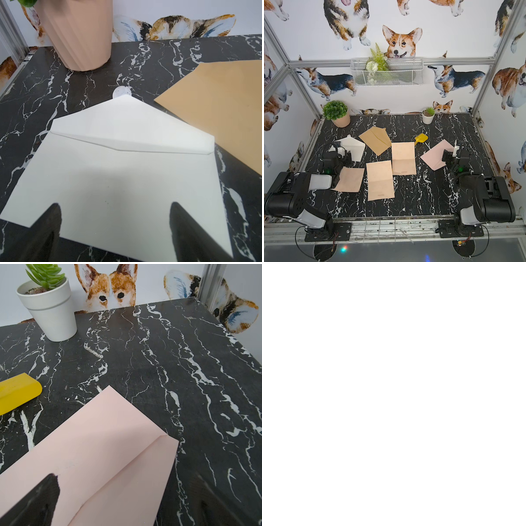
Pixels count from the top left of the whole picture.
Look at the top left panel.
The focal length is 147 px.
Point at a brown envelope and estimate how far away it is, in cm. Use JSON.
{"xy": [251, 108], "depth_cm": 20.3}
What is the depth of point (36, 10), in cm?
21.5
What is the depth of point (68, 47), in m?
0.249
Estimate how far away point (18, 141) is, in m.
0.208
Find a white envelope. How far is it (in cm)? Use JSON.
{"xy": [115, 172], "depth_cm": 16.8}
